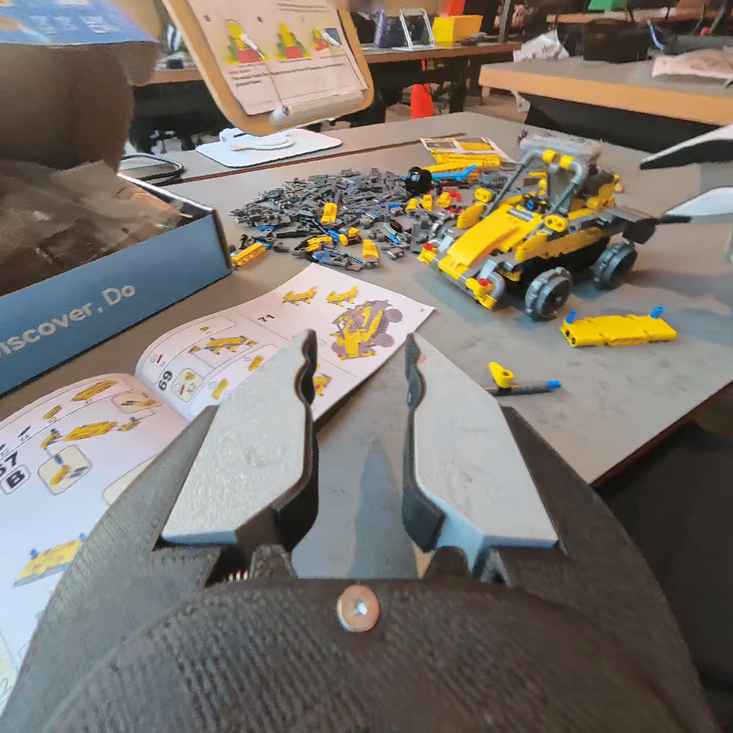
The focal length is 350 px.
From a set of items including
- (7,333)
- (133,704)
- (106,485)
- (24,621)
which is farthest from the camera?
(7,333)

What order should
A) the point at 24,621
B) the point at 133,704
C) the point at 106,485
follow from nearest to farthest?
the point at 133,704 < the point at 24,621 < the point at 106,485

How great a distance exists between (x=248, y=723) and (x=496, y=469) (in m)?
0.06

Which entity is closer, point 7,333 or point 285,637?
point 285,637

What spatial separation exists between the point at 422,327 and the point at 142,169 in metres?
0.55

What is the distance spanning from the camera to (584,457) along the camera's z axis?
18.4 centimetres

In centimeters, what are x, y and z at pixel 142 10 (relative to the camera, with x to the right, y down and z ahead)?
(-81.7, -129.9, 125.5)

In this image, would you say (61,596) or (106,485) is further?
(106,485)

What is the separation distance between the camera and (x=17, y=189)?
0.23 metres

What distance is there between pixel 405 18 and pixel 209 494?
2393 millimetres

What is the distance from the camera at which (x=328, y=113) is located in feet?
1.77

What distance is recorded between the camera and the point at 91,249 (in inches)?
9.30

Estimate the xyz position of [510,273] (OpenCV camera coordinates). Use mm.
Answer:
(109, -70, 262)

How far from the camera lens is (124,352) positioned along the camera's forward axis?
0.797 feet

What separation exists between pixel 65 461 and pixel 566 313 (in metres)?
0.33

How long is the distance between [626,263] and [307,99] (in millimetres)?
483

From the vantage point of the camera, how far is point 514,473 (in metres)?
0.07

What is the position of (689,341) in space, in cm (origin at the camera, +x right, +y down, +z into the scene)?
(23.1, -1.8, 24.9)

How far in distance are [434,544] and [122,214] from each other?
0.29m

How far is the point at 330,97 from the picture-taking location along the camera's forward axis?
0.53 m

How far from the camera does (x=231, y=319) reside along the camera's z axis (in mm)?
252

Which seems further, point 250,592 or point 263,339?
point 263,339

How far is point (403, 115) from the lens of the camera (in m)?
3.87
